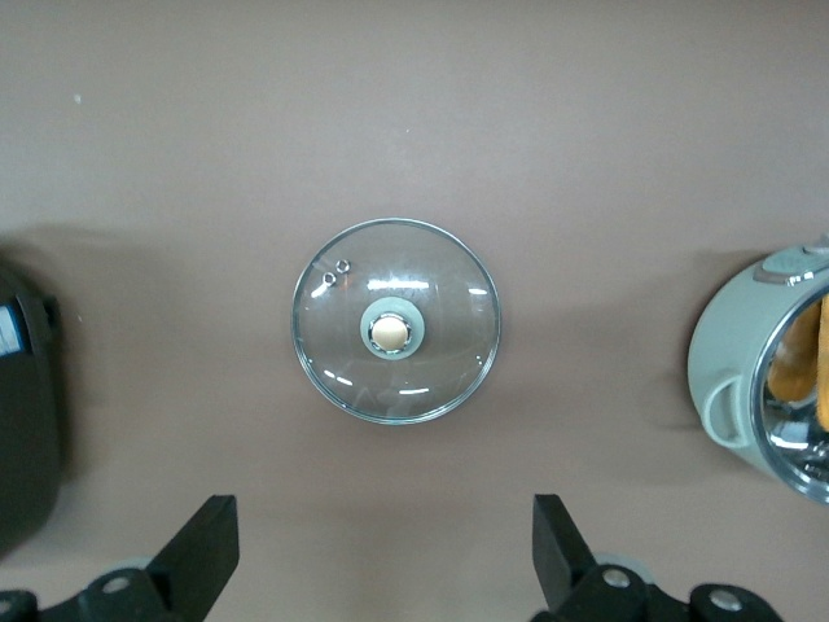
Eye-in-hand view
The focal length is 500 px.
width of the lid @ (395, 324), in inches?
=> 9 in
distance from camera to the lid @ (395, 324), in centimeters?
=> 54 cm
